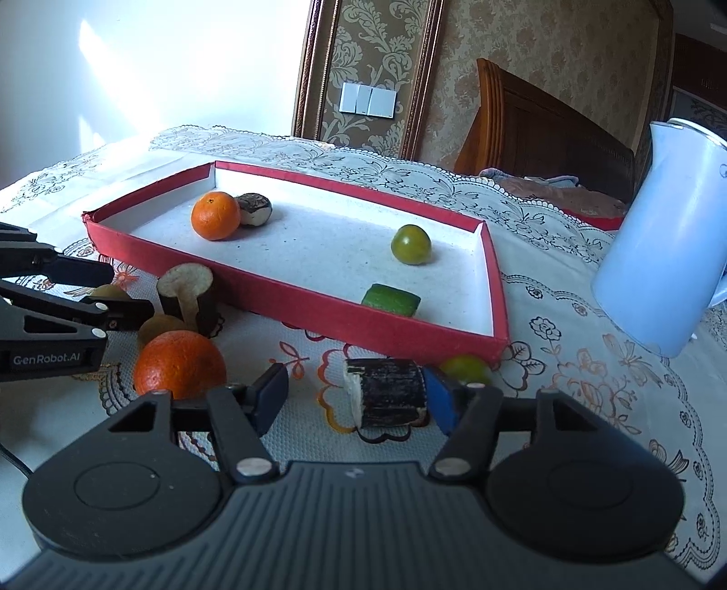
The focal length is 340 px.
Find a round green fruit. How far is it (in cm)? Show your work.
Location: (410, 244)
Edge pixels: (390, 244), (431, 244)
Apparent size = 431 - 390 = 41 px
True size ≈ 3.3 cm
Distance from the camera = focal length × true size / apparent size = 340 × 3.3 / 41 = 27.4 cm
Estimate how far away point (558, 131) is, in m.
1.189
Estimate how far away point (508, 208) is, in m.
0.496
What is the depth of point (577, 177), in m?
1.365
